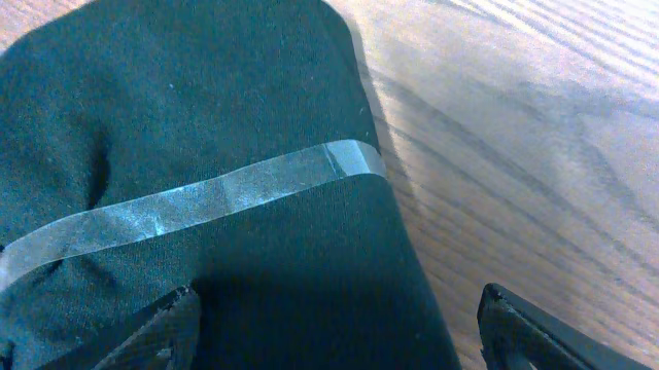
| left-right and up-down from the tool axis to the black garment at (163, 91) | 2 inches to the left, 2 inches up |
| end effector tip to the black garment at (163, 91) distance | 3 inches |
